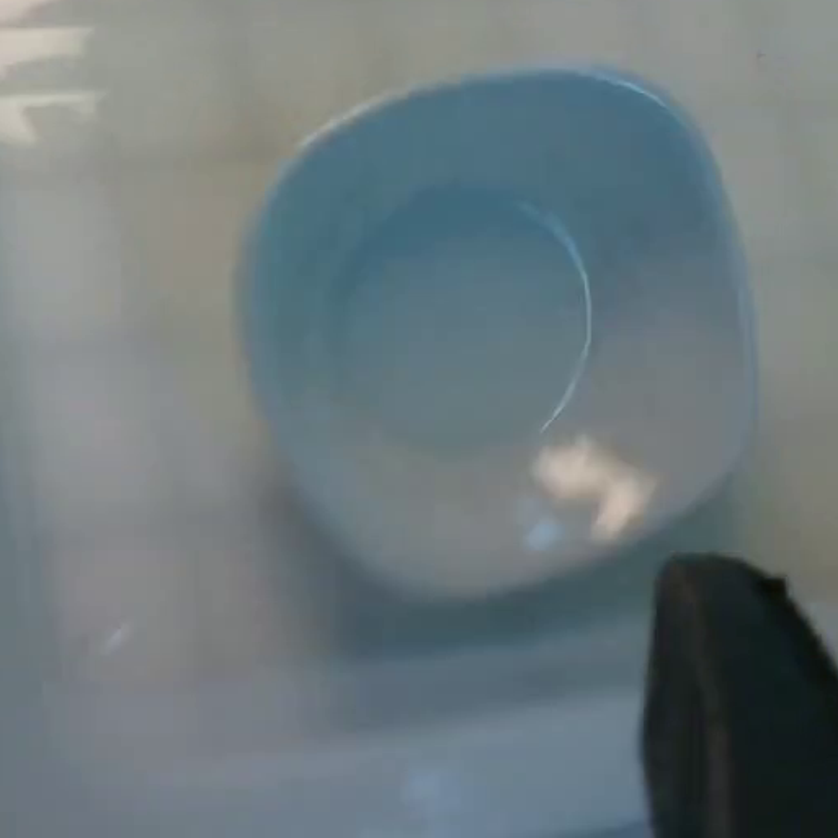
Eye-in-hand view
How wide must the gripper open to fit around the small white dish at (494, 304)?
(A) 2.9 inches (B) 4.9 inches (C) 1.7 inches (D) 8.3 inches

B

